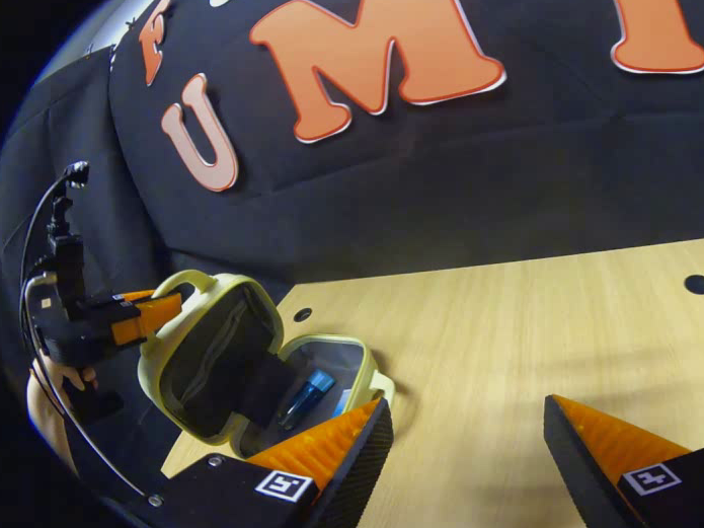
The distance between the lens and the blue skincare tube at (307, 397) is 0.512 m.
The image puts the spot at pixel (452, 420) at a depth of 0.391 m.
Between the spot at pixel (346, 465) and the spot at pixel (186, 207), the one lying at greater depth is the spot at pixel (186, 207).
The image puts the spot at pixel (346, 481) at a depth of 0.086 m.
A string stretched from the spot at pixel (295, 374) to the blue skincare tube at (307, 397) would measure 0.086 m.
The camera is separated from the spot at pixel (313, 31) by 0.396 m.
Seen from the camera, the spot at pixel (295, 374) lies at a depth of 0.590 m.
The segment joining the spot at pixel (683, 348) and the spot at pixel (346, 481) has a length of 0.471 m.
